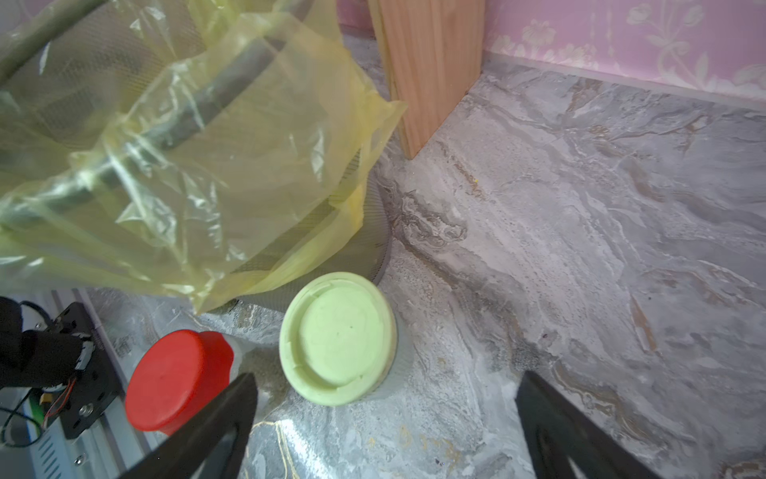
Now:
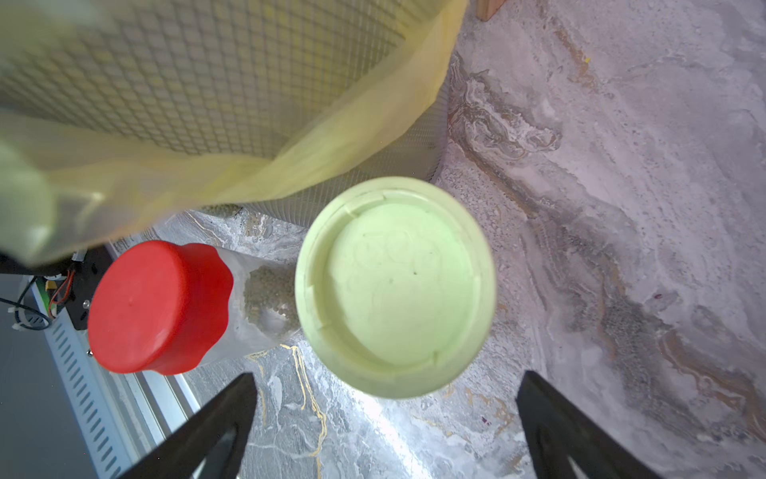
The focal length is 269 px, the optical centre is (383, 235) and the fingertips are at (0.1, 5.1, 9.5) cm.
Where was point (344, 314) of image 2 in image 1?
[309, 358]
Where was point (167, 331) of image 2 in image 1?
[189, 392]
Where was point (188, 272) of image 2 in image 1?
[205, 349]
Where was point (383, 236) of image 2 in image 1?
[332, 307]
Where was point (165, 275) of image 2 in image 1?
[188, 352]
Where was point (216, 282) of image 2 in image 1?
[222, 356]
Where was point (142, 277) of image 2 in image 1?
[171, 356]
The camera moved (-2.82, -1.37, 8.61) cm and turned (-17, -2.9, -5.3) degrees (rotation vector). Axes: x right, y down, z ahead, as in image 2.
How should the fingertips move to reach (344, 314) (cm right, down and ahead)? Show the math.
Match in image 1: (309, 358)
Lens distortion: small, but non-square pixels can throw off triangulation
Depth ≈ 10.8 cm
Right of the camera ≈ -1.5 cm
Down from the camera ≈ 3.0 cm
From the fingertips = (right, down, depth) − fingertips = (-1.5, 3.0, 10.8) − (0.1, 5.1, 9.5) = (-1.6, -2.1, 1.3) cm
Would closing now pinch that exact spot? no
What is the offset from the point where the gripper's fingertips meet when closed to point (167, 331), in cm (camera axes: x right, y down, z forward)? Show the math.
Match in image 1: (189, 392)
Lens distortion: small
Without the rotation = (189, 392) rotated by (17, 2.9, 5.3) degrees = (219, 281)
Parallax in x = 219 − 167 = 52 px
Pixels from centre = 219 − 383 = -164 px
Depth = (focal length × move right − pixels from centre × move ahead) ÷ parallax = (269 × (-2.82) − (-164) × 8.61) ÷ 52 = (-758.58 − (-1412.04)) ÷ 52 = 653.46 ÷ 52 = 12.6 cm
Right of the camera ≈ -10.2 cm
Down from the camera ≈ 4.2 cm
From the fingertips = (right, down, depth) − fingertips = (-10.2, 4.2, 12.6) − (0.1, 5.1, 9.5) = (-10.3, -0.9, 3.1) cm
Would closing now pinch that exact spot? no
